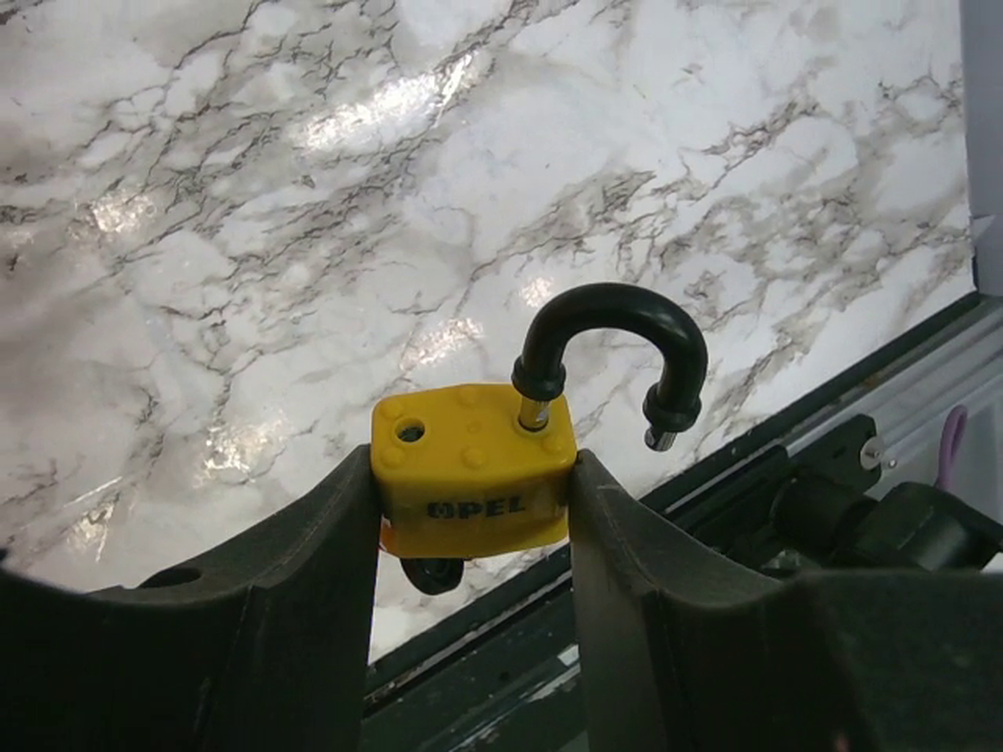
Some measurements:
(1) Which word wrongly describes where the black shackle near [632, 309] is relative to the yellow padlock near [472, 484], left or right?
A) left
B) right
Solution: A)
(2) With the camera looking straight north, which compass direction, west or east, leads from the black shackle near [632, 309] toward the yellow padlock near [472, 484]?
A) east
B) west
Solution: B)
